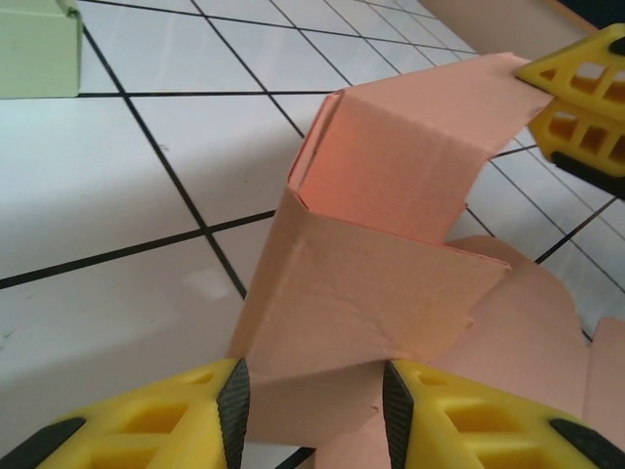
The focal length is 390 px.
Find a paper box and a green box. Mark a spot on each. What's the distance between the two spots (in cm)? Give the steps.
Paper box: at (358, 285), depth ≈ 7.6 cm
Green box: at (40, 29), depth ≈ 16.6 cm
Offset across the image ≈ 16.0 cm
Depth offset = 16.6 - 7.6 = 9.0 cm
Straight-line distance = √(offset across the image² + depth offset²) = √(16.0² + 9.0²) = 18.4 cm
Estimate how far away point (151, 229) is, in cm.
16.7
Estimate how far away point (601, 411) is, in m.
0.21
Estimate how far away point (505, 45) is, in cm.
64.1
